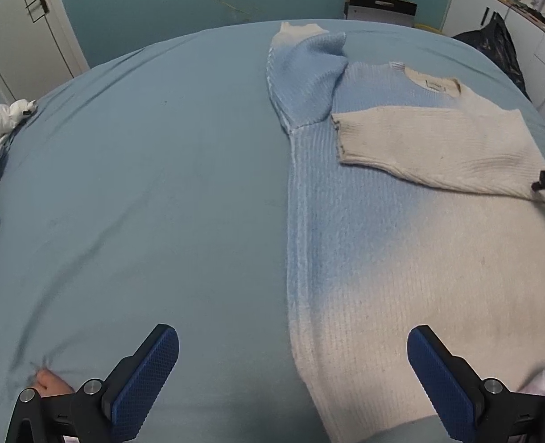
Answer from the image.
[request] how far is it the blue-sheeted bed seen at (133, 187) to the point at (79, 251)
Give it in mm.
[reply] 129 mm
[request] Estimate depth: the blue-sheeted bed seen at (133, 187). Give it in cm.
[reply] 38.3 cm
